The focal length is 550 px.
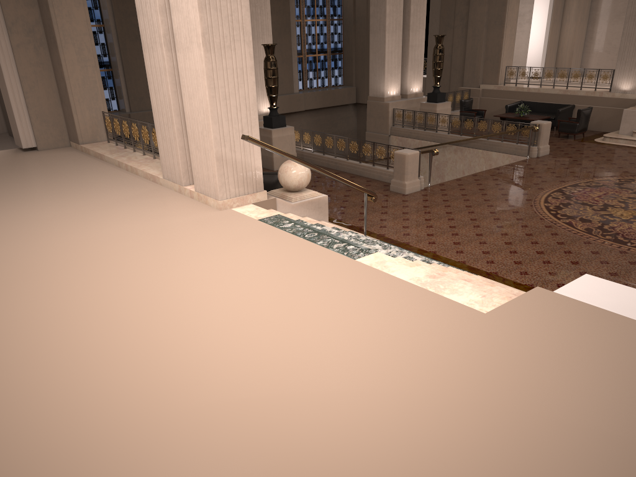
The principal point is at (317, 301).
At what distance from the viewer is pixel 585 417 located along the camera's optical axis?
128 inches

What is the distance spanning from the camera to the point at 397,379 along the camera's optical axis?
3.65m

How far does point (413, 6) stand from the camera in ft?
54.1

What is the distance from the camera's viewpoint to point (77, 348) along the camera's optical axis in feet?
13.6

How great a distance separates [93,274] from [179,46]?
3231 mm

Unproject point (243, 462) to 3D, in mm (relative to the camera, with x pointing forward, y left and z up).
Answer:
(2994, 410, -881)

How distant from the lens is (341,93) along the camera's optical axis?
78.3 feet

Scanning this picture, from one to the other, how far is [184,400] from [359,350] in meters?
1.28

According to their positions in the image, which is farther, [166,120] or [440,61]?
[440,61]

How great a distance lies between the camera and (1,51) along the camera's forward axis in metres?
10.5

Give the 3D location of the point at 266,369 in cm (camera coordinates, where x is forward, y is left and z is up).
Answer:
(380, 36, -48)

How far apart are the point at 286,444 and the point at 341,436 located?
321 millimetres

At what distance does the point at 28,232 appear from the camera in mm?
6652

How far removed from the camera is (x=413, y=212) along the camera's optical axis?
1002 centimetres

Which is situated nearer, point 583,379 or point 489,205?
point 583,379

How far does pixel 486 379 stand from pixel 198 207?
16.4 feet

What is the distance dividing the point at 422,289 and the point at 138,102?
17.1 m

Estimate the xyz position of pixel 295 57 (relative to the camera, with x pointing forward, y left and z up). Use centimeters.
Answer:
(2223, 90, 991)

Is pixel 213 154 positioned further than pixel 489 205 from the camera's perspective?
No

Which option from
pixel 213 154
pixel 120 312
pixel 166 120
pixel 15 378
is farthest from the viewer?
pixel 166 120

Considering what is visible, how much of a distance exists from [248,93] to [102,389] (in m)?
4.61

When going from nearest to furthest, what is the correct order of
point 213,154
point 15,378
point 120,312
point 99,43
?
point 15,378 → point 120,312 → point 213,154 → point 99,43

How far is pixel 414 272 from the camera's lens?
17.1 feet
